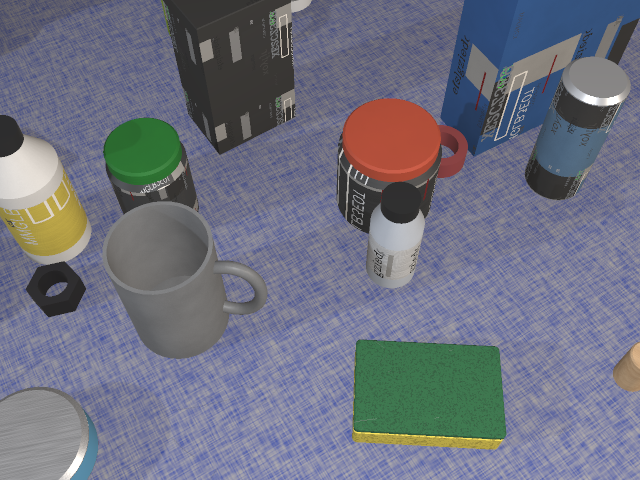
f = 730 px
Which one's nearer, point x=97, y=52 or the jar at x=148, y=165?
The jar at x=148, y=165
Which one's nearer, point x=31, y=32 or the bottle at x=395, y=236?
The bottle at x=395, y=236
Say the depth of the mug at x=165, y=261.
59.9 cm
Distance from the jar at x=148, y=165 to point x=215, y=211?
10.8 cm
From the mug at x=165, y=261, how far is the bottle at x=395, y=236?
19.1 cm
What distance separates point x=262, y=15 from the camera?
59.8 cm
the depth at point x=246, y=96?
65.9 cm
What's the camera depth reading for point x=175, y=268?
61.2 cm
